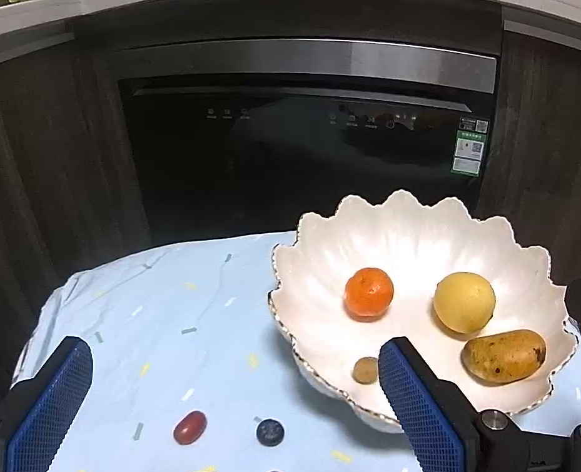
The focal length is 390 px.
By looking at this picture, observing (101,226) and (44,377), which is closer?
(44,377)

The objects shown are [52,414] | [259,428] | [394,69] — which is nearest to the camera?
[52,414]

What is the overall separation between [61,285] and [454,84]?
2.231ft

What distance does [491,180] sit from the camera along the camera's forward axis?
0.513 metres

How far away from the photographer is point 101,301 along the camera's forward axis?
1.211 feet

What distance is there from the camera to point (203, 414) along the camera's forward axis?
267 mm

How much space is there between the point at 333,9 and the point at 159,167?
1.320 feet

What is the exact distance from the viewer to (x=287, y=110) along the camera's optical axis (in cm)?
53.6

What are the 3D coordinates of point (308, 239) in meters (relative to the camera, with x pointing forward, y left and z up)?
(0.379, -0.018, -0.004)

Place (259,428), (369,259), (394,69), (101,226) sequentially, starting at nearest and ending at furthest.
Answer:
(259,428) → (369,259) → (394,69) → (101,226)

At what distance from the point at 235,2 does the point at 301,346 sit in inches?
17.54

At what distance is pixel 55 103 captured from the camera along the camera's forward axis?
1.598 ft

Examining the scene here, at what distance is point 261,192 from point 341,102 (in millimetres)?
205

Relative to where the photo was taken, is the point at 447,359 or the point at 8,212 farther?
the point at 8,212

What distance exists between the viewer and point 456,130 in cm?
48.6

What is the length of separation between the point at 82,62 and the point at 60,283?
0.379 metres

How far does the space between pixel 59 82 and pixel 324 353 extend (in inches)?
21.40

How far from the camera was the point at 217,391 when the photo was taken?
0.968 feet

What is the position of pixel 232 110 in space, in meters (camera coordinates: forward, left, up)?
(0.555, 0.084, 0.189)

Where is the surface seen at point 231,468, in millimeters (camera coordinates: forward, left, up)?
(240, 38, -169)

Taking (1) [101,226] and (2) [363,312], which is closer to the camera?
(2) [363,312]

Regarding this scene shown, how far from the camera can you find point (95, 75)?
56.1 cm

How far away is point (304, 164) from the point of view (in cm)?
58.1
